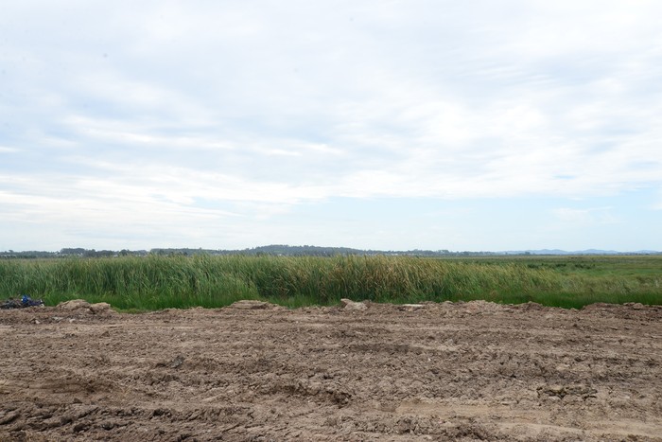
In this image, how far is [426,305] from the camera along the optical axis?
11844 mm

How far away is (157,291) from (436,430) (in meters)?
12.6

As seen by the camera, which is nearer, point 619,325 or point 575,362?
point 575,362

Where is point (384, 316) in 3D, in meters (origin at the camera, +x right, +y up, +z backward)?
(0.94, -1.67, -10.09)

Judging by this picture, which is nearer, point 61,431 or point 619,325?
point 61,431

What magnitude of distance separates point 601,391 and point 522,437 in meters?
1.61

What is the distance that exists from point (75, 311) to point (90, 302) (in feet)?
9.30

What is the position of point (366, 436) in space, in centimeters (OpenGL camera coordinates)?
(27, -164, -439)

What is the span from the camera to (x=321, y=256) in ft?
55.7

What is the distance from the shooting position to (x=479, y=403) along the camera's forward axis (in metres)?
5.15

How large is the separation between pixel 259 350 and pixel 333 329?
63.4 inches

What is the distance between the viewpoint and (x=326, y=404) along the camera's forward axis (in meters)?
5.21

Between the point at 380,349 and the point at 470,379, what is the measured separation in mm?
1503

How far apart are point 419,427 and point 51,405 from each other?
11.2 feet

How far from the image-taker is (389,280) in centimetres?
1520

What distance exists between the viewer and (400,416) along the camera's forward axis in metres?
4.79

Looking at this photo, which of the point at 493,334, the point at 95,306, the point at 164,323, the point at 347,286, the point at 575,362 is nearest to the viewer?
the point at 575,362

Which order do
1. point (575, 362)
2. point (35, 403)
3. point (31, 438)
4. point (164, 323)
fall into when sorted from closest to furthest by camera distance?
point (31, 438) < point (35, 403) < point (575, 362) < point (164, 323)

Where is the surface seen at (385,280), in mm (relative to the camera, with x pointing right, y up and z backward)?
(1432, -1569, -15156)

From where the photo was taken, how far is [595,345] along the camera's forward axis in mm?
7355

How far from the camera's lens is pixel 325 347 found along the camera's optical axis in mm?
7270

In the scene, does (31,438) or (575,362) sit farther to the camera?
(575,362)

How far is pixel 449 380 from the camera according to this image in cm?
582
